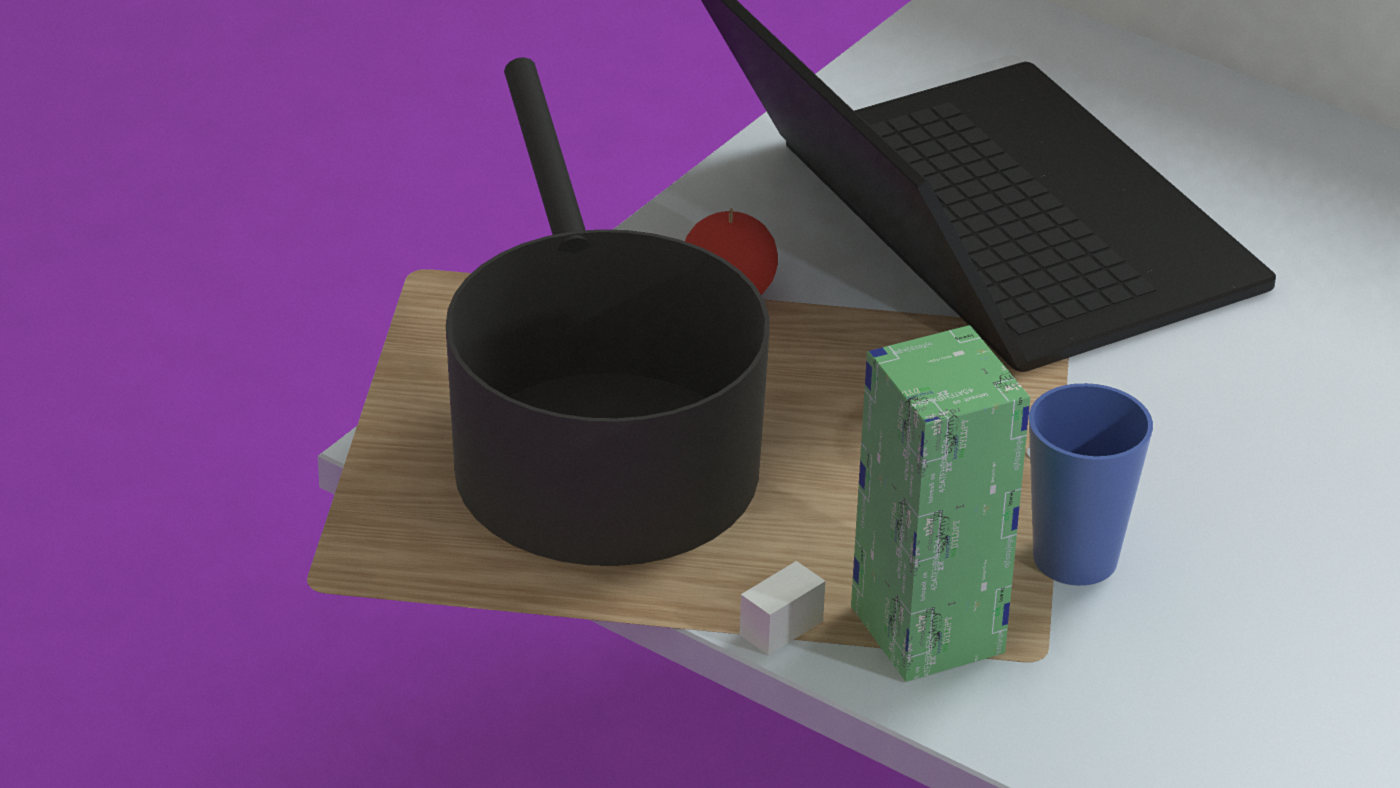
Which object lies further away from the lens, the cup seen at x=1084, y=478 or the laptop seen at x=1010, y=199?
the laptop
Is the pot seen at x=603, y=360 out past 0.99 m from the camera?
yes
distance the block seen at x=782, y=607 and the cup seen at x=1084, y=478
about 0.20 m
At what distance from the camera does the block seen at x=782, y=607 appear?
about 2.08 m
